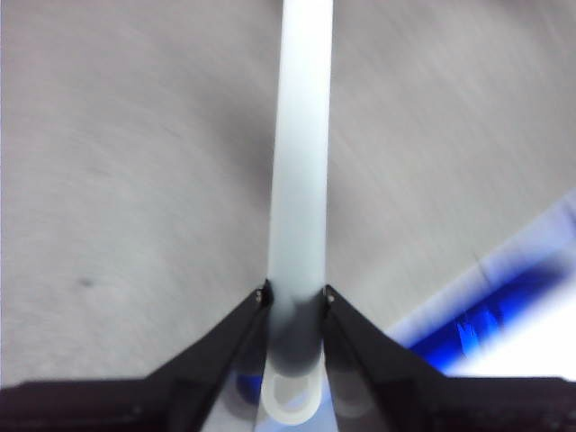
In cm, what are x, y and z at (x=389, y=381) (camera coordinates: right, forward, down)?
(1.7, 7.5, 3.0)

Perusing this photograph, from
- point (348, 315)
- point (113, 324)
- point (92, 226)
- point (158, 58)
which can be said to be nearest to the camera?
point (348, 315)

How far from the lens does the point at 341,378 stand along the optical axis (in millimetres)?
103

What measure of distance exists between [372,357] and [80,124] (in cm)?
38.1

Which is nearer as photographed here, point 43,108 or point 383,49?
point 383,49

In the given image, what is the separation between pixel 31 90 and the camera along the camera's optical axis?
39.6 cm

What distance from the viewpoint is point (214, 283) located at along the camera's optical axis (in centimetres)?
32.9

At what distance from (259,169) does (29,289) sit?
0.726 ft

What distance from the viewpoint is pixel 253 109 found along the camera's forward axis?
357 mm

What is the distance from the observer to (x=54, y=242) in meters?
0.36

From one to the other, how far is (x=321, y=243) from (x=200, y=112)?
28.0 centimetres

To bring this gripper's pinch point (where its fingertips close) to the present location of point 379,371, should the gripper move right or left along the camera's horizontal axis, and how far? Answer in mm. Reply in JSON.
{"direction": "right", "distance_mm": 17}

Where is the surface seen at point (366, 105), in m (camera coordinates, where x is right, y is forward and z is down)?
(0.060, 0.342, -0.093)

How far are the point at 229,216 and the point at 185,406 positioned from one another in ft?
0.92

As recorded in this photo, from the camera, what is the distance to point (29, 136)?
385 millimetres

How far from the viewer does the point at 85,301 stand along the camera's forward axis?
341 mm

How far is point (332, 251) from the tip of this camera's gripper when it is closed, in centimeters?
19.1

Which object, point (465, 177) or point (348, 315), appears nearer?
point (348, 315)

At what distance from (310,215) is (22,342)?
337 mm

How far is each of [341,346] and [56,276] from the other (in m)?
0.33

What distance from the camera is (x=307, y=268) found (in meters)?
0.12

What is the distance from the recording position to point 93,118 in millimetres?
379

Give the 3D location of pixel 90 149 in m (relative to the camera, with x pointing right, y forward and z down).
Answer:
(-0.185, 0.372, -0.061)

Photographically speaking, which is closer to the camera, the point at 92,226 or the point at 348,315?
the point at 348,315

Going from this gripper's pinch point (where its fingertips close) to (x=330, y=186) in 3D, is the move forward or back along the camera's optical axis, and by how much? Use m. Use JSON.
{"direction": "forward", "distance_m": 0.200}

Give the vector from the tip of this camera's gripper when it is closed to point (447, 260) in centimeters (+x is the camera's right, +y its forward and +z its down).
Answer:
(11.5, 17.5, 0.6)

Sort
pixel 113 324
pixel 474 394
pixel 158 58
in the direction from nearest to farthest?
pixel 474 394
pixel 113 324
pixel 158 58
